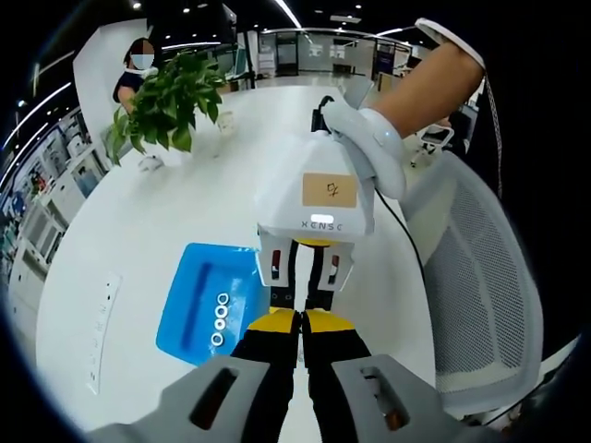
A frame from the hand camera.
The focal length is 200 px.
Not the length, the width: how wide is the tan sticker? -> approx. 1.5 cm
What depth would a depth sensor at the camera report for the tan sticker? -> approx. 8.8 cm
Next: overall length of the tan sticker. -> approx. 2.5 cm
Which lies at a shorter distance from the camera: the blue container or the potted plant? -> the blue container
